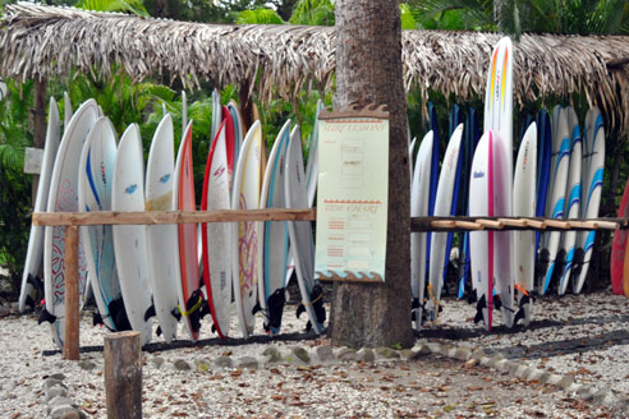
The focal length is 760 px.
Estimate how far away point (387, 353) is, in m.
4.146
